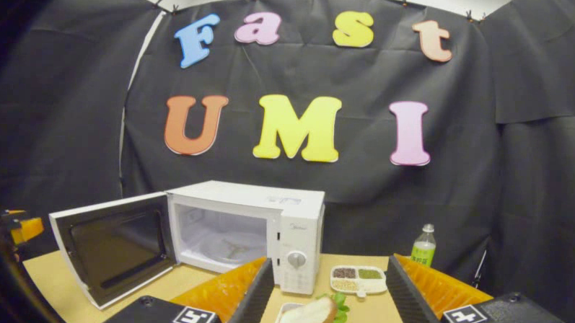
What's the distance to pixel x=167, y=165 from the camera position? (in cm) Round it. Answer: The camera is 94 centimeters from pixel x=167, y=165.
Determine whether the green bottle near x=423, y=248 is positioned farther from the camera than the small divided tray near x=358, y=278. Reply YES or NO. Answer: NO
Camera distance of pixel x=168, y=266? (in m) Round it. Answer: Maybe 0.51 meters.
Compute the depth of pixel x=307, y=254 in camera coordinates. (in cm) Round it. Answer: It's roughly 46 centimeters from the lens.
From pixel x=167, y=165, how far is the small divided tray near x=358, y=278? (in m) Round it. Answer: About 0.91 meters apart.
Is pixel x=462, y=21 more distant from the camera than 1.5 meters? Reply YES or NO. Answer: NO
